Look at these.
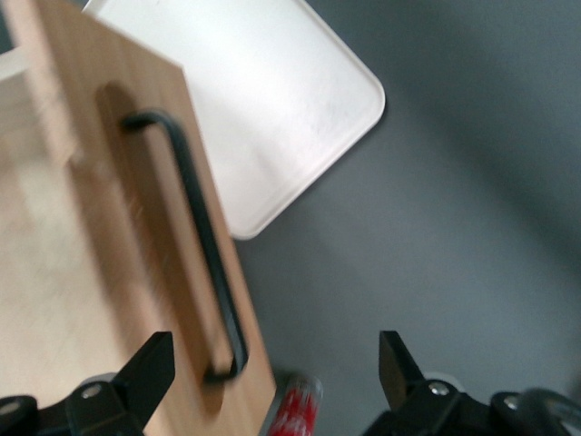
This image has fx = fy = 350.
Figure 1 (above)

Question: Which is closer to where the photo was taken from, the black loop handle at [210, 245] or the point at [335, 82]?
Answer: black loop handle at [210, 245]

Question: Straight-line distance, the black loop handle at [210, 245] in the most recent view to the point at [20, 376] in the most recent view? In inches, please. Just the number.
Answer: 8.5

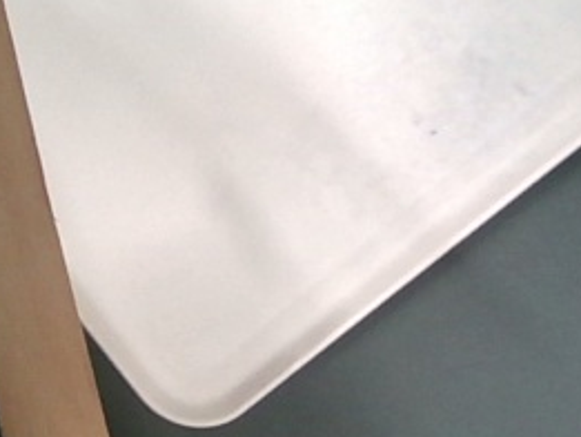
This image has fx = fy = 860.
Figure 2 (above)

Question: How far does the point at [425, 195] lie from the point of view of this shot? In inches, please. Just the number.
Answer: 14.4

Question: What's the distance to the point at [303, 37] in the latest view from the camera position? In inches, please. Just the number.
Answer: 14.6

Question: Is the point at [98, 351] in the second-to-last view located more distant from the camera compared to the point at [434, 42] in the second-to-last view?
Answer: No

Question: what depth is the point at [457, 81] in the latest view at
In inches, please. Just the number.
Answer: 14.1

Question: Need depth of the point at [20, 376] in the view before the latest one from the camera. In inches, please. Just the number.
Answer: 10.8

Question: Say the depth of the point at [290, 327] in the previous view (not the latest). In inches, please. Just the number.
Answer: 19.4

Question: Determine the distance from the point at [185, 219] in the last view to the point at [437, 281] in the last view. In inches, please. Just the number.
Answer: 4.6

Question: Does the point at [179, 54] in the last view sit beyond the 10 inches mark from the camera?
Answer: Yes

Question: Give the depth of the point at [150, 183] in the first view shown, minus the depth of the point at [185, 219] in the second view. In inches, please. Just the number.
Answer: -7.6

